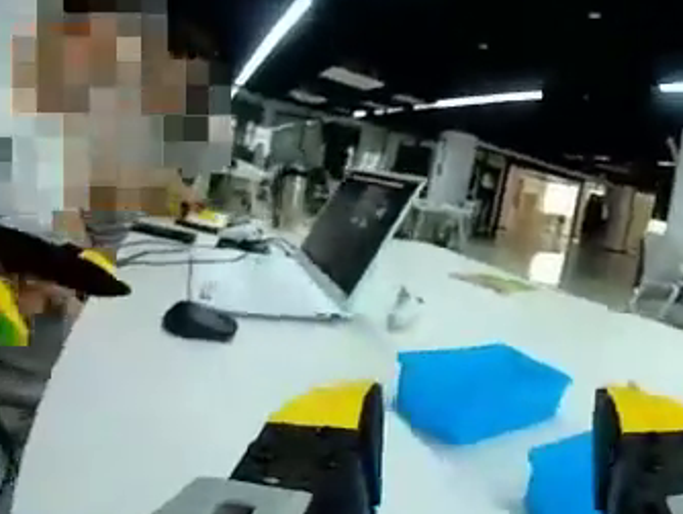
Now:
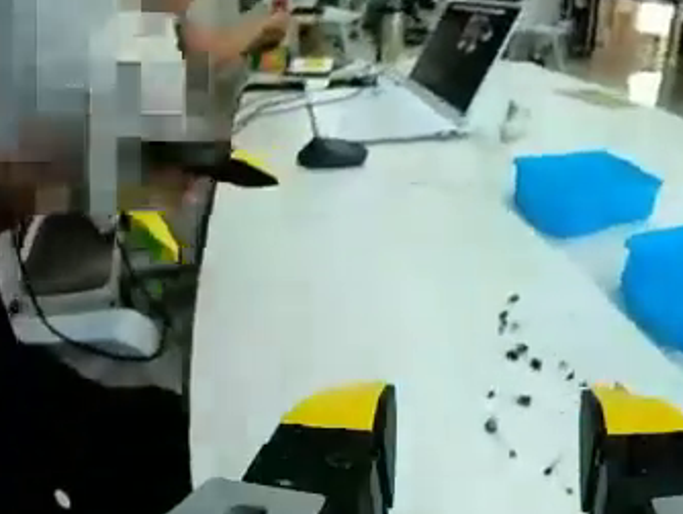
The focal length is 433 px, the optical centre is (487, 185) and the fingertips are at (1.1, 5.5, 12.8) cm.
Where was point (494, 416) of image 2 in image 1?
out of view
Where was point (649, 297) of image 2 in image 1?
out of view
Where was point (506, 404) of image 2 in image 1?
out of view
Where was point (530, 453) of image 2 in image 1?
out of view
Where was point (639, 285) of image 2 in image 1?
[546, 503]
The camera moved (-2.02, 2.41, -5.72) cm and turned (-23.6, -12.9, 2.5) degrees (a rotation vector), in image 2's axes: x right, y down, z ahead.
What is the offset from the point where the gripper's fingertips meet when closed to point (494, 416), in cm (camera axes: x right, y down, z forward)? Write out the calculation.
In image 1: out of view, so can't triangulate
Depth ≈ 24.8 cm
Right of the camera ≈ 0.4 cm
Down from the camera ≈ 14.8 cm
Offset = (right, down, depth) - fingertips = (0.4, 14.8, 24.8) - (1.1, 5.5, 12.8) = (-0.7, 9.3, 12.0) cm
Between the fingers? no
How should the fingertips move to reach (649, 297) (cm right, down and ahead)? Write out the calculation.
In image 1: out of view, so can't triangulate
Depth ≈ 34.6 cm
Right of the camera ≈ 14.0 cm
Down from the camera ≈ 9.7 cm
Offset = (right, down, depth) - fingertips = (14.0, 9.7, 34.6) - (1.1, 5.5, 12.8) = (12.9, 4.2, 21.8) cm
Between the fingers? no
